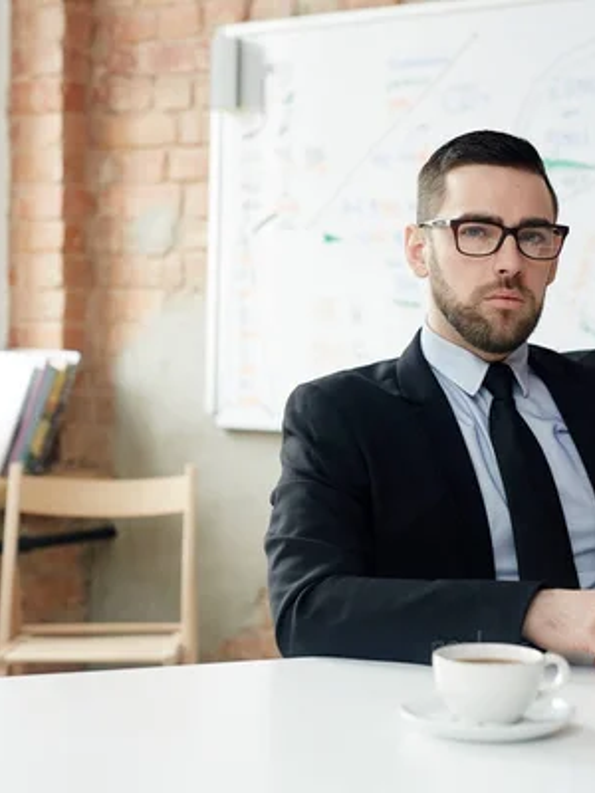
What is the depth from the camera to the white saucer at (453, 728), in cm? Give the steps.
Edge pixels: (401, 714), (573, 714)
Physical size parallel to the image plane ≈ 14.7 cm
Size in the image = 573 - 401 = 172 px
Focal length ≈ 1450 px
Depth = focal length · physical size / size in the image = 1450 · 14.7 / 172 = 123.9 cm
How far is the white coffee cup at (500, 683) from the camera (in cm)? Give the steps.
Edge pixels: (432, 676), (568, 676)
Physical size parallel to the image plane ≈ 11.5 cm
Size in the image = 568 - 432 = 136 px
Depth = focal length · physical size / size in the image = 1450 · 11.5 / 136 = 122.6 cm
